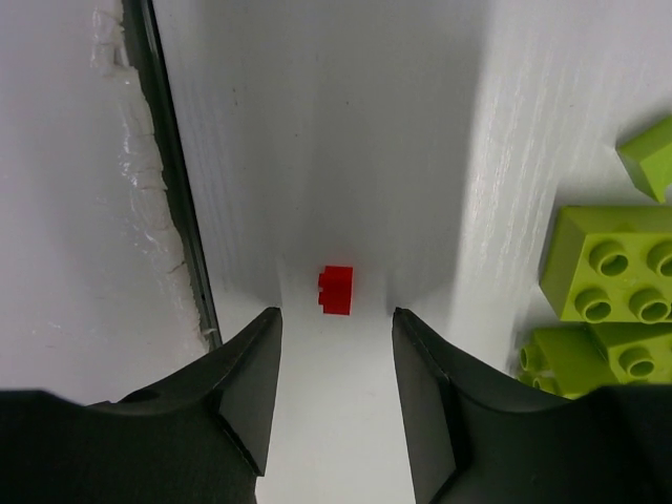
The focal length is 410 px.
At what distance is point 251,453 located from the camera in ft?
0.314

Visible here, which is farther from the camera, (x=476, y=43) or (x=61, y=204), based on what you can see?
(x=61, y=204)

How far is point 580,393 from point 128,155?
157 mm

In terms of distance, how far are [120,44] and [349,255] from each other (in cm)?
8.9

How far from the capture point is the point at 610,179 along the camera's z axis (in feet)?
0.403

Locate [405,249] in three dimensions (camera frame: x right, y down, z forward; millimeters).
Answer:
(21, -3, 139)

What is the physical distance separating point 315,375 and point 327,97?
111 millimetres

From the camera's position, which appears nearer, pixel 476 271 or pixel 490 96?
pixel 490 96

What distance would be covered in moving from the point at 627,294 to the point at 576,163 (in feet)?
0.137

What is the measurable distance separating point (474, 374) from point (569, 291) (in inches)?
2.23

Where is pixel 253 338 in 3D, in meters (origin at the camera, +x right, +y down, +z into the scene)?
(-0.024, 0.022, 0.109)

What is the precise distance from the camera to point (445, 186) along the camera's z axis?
127 millimetres

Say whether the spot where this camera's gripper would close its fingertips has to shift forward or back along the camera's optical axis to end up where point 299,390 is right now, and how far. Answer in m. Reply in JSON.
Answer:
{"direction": "forward", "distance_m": 0.030}

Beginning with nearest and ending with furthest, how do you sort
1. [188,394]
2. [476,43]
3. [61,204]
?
[188,394] < [476,43] < [61,204]

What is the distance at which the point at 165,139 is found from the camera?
12.4cm

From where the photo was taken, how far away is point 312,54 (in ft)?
0.361

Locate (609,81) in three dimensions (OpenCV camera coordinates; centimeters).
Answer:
(7.1, -4.7, 10.9)

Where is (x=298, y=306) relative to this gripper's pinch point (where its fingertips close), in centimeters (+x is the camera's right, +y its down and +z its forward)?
(-1.4, -0.3, 0.6)

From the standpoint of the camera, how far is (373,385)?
0.571 feet

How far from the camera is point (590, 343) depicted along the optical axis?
14.5 cm

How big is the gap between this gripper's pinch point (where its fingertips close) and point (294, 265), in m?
0.024

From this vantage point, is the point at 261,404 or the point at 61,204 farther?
the point at 61,204

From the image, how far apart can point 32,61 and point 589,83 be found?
5.87 inches

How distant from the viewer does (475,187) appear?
12.7 cm

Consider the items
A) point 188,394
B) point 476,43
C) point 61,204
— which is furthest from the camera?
point 61,204

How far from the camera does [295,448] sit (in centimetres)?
20.0

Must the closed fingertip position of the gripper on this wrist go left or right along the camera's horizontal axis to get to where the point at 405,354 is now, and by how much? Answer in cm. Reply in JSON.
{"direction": "right", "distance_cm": 2.0}
